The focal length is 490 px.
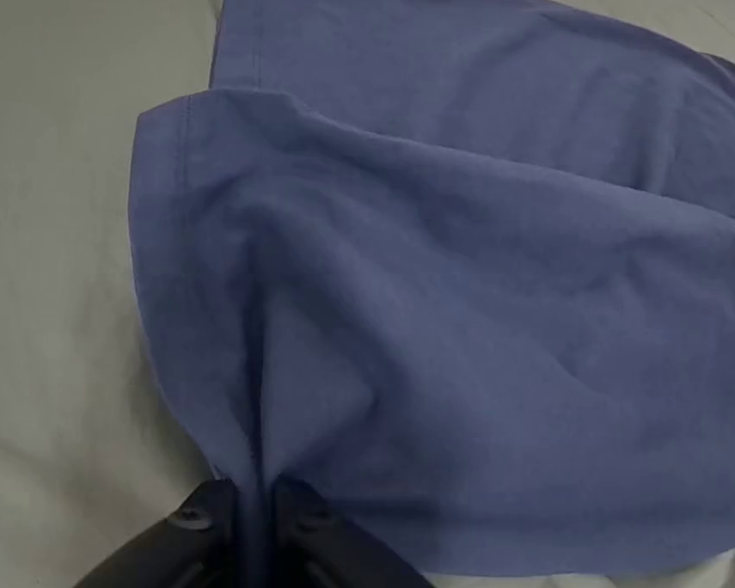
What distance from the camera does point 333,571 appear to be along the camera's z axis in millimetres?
75

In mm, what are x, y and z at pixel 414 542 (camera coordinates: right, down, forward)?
(18, 77, 141)

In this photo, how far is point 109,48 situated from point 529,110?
21.5 cm

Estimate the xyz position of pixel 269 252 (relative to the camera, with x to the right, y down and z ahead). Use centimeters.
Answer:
(-3.0, -1.3, 14.8)

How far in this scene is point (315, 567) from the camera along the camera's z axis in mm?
76

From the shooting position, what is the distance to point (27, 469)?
11.3 cm

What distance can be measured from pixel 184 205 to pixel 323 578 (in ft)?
0.398

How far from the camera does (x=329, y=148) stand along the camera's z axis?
0.555 feet

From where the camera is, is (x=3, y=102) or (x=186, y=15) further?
(x=186, y=15)

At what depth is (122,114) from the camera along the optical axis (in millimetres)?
181

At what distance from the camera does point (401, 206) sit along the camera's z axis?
173 millimetres

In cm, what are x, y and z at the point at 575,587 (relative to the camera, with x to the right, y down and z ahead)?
(8.2, 10.5, 15.2)

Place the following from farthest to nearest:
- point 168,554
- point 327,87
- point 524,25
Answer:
point 524,25, point 327,87, point 168,554

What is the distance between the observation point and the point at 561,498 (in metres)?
0.153

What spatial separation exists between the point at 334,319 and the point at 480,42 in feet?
0.630

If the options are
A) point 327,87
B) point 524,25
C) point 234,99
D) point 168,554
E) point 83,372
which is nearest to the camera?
point 168,554

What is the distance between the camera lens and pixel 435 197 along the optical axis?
0.569 ft

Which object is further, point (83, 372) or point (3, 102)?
point (3, 102)

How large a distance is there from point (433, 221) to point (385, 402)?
6.8cm

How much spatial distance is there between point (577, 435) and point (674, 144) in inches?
7.58

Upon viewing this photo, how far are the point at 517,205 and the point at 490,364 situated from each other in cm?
5.8

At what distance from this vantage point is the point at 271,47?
21.7 cm

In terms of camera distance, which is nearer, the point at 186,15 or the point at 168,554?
the point at 168,554
